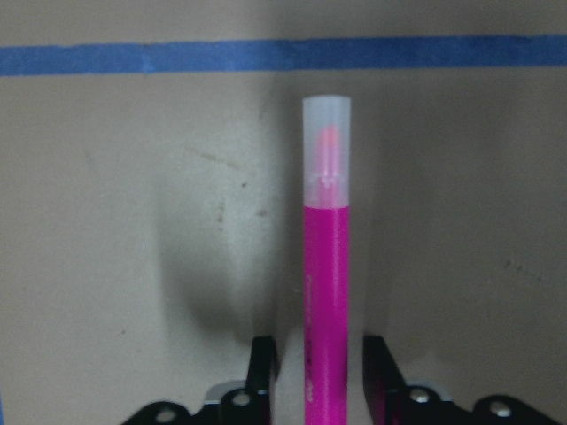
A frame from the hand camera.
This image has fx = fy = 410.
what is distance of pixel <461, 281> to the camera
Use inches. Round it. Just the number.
6

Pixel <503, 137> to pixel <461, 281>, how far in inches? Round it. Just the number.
2

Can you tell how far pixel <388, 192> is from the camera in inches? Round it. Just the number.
6

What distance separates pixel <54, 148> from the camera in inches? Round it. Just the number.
6

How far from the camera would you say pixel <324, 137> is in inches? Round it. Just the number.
5

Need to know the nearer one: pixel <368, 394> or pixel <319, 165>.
pixel <319, 165>

